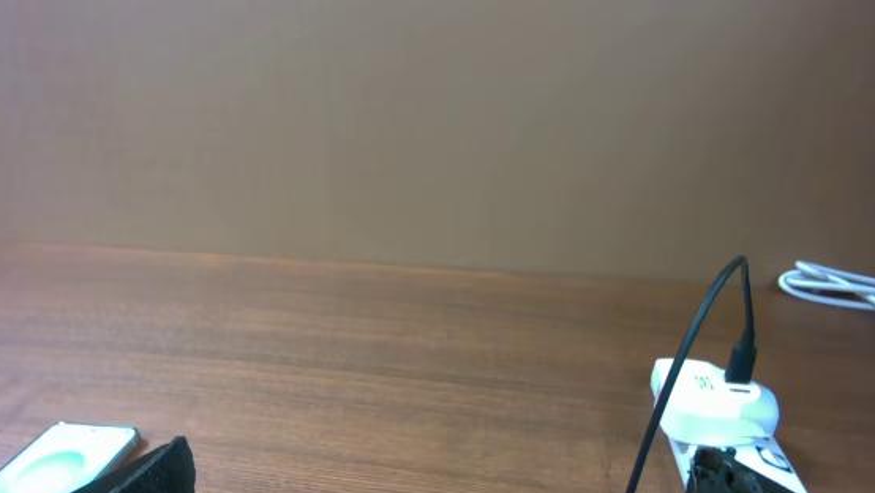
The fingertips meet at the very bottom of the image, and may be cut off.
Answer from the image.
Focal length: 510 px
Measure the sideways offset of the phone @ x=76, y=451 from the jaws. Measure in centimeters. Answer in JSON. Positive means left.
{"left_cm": 24.8}
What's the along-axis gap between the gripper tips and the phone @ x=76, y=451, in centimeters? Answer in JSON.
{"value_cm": 19.0}
